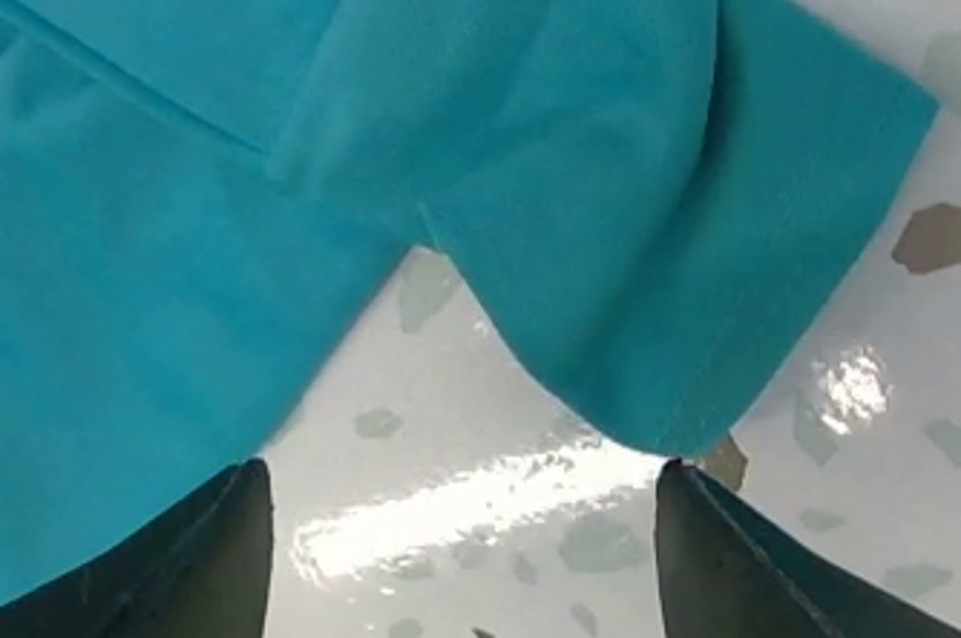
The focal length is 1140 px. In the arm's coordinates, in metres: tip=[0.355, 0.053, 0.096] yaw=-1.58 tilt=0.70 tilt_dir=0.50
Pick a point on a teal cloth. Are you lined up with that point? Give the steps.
Teal cloth: at (30, 24)
Where the gripper would land if lowered vertically: (588, 376)
Offset right in the picture ≈ -0.125 m
Offset up in the picture ≈ 0.060 m
Picture right, in the arm's axes = (cos(yaw), sin(yaw)) = (cos(-1.58), sin(-1.58)) = (-0.009, -1.000)
Picture up, in the arm's axes = (-sin(yaw), cos(yaw)) = (1.000, -0.009)
Move = offset right * picture right + offset up * picture up = -0.125 * (-0.009, -1.000) + 0.060 * (1.000, -0.009) = (0.061, 0.124) m
Goal = tip + move = (0.355, 0.053) + (0.061, 0.124) = (0.416, 0.177) m
Distance to move = sqrt(0.061^2 + 0.124^2) = 0.138 m
Lined up (within 0.02 m)? 0.138 >= 0.02, so no
